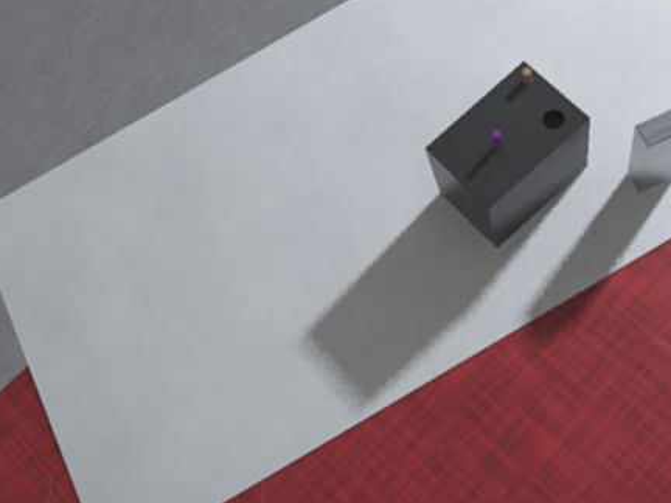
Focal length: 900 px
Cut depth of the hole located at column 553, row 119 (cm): 0.8 cm
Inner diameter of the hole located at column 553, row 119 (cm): 1.3 cm
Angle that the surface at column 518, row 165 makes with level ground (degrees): 0 deg
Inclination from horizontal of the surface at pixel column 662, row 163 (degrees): 90 deg
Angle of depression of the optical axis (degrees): 67 deg
